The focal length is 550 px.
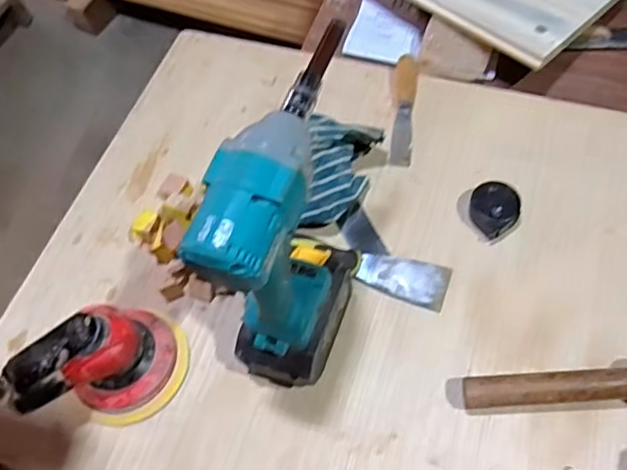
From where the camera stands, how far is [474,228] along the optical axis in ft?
1.954

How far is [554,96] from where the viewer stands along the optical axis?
681mm

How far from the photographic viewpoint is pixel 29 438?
55.3 cm

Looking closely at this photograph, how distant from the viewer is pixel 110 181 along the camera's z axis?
2.270ft

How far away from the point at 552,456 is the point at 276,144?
37.2 cm

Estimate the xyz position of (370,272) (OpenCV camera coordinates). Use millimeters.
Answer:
(63, 40, 583)

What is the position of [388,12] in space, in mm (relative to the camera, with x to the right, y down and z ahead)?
(109, -314, 784)

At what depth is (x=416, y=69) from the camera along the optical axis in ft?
2.305

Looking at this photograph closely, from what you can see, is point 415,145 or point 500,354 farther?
point 415,145

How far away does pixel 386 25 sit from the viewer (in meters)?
0.773

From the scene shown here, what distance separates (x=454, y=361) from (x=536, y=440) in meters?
0.104

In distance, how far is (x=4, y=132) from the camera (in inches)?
74.61

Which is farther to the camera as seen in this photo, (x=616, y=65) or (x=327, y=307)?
(x=616, y=65)

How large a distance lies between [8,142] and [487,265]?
175.8 cm

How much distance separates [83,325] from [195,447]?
0.149 m

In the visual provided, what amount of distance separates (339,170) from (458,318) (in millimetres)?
205

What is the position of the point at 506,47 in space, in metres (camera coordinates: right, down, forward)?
(0.245, -0.236, 0.676)

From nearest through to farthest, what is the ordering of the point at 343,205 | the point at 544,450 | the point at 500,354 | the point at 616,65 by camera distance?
1. the point at 544,450
2. the point at 500,354
3. the point at 343,205
4. the point at 616,65

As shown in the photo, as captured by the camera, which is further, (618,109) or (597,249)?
(618,109)

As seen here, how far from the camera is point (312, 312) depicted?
1.606 ft

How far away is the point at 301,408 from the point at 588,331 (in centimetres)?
29.6

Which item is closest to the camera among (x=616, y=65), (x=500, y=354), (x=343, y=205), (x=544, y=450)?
(x=544, y=450)

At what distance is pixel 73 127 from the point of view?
192.2 cm
